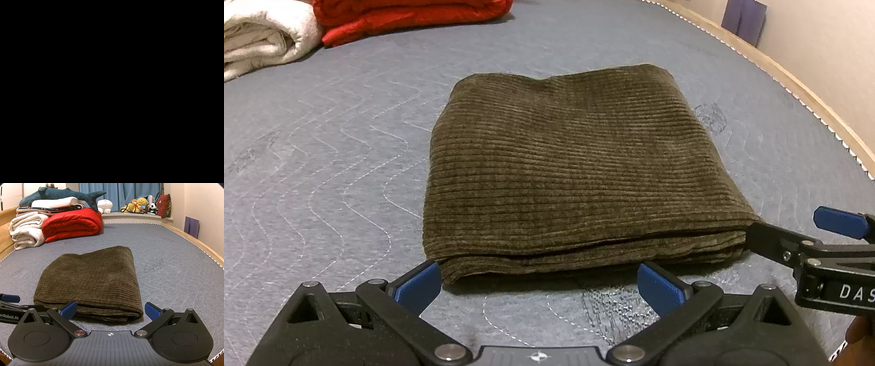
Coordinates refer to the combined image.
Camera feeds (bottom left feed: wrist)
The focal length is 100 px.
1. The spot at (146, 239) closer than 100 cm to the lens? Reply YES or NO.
YES
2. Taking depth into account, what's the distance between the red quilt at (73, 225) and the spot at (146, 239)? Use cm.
I get 64.6 cm.
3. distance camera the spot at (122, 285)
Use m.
Close to 0.269 m.
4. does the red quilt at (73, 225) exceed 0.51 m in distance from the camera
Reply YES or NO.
YES
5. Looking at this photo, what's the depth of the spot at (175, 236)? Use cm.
The camera is 85.4 cm from the spot at (175, 236).
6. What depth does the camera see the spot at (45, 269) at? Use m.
It's about 0.333 m away.
